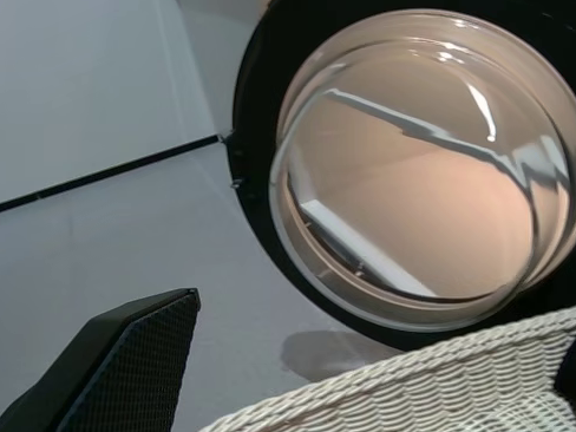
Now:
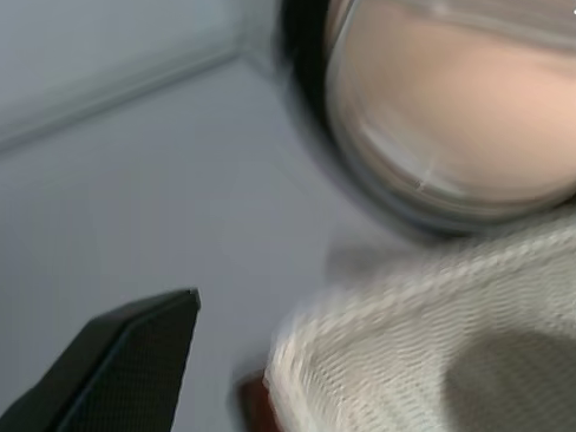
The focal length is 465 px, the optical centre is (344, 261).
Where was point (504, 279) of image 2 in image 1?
[422, 379]
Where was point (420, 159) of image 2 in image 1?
[363, 257]
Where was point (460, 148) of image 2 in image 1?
[399, 248]
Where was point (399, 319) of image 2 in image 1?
[315, 414]
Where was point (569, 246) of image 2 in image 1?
[486, 349]
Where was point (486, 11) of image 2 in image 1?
[415, 133]
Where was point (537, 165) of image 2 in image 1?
[469, 268]
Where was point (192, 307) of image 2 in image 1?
on the gripper
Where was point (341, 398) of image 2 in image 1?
out of view
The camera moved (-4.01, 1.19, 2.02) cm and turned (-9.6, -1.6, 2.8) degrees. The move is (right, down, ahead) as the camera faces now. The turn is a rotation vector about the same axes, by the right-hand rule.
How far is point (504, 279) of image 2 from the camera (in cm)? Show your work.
Match in image 1: (422, 379)
Lens distortion: small
Without the rotation = (422, 379) rotated by (9.6, 1.6, -2.8) degrees = (437, 295)
Shift in x = 437 − 504 = -67 px
Pixels from centre = 437 − 344 = 93 px
Depth = (focal length × move right − pixels from centre × move ahead) / shift = (465 × (-4.01) − 93 × 2.02) / (-67) = (-1864.65 − 187.86) / (-67) = -2052.51 / (-67) = 30.6 cm
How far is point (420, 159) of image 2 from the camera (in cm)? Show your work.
Match in image 1: (363, 257)
Lens distortion: small
Without the rotation = (363, 257) rotated by (9.6, 1.6, -2.8) degrees = (374, 177)
Shift in x = 374 − 420 = -46 px
Pixels from centre = 374 − 344 = 30 px
Depth = (focal length × move right − pixels from centre × move ahead) / shift = (465 × (-4.01) − 30 × 2.02) / (-46) = (-1864.65 − 60.6) / (-46) = -1925.25 / (-46) = 41.9 cm
